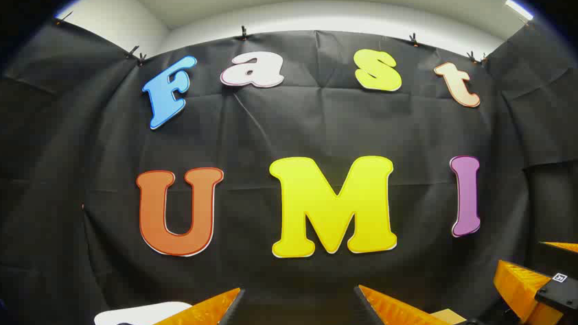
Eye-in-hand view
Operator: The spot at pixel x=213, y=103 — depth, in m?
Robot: 0.682
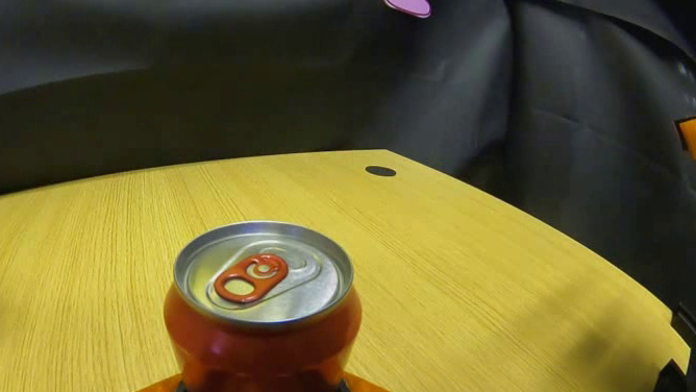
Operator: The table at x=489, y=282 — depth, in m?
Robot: 0.288
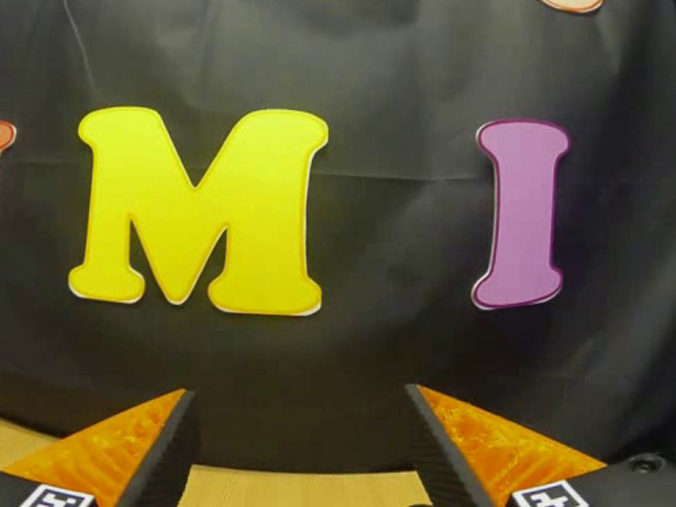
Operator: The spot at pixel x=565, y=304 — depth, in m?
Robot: 0.604
